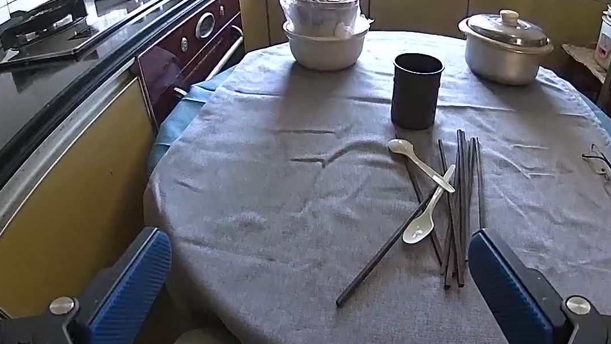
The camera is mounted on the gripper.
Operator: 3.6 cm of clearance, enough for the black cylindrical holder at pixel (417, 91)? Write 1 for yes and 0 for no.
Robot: 0
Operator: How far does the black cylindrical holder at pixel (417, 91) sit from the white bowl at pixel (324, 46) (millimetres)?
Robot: Estimated: 240 mm.
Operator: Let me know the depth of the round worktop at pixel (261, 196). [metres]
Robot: Roughly 0.441 m from the viewpoint.
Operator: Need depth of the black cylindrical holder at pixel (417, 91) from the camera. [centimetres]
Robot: It's about 51.0 cm away.
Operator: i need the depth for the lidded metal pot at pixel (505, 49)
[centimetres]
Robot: It's about 62.0 cm away.
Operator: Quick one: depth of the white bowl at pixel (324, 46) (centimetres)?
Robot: I'd estimate 67.8 cm.
